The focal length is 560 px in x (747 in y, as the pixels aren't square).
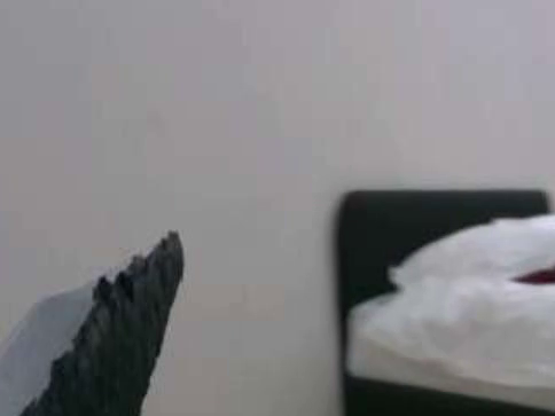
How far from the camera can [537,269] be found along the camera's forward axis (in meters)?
1.768

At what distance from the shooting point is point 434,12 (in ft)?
7.881

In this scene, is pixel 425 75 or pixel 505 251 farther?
pixel 425 75

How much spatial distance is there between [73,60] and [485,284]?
1249mm

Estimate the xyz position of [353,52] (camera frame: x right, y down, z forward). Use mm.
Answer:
(298, -446, 2146)

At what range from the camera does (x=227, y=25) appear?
1876 millimetres

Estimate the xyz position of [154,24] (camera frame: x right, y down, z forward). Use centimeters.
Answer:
(-35.0, -40.2, 174.8)

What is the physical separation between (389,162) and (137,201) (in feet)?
3.282

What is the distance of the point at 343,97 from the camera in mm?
2108

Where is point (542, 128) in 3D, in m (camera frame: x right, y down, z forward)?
(1.399, -0.320, 2.790)

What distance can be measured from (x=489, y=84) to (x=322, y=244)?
1.141 m

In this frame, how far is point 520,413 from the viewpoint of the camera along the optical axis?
53.87 inches

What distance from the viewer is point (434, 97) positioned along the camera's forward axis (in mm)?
2370

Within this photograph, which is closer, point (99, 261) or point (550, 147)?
point (99, 261)

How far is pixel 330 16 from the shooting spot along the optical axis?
2.096 meters

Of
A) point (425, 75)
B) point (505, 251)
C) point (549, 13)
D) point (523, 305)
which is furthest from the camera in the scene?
point (549, 13)

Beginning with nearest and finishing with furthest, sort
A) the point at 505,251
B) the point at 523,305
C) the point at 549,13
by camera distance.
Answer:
the point at 523,305 < the point at 505,251 < the point at 549,13

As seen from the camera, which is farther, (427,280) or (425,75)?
(425,75)

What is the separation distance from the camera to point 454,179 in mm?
2410

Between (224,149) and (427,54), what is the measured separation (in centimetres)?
102.1

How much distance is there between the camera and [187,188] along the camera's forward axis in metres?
1.769

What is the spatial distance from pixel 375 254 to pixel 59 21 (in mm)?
1157

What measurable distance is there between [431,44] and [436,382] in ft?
3.990
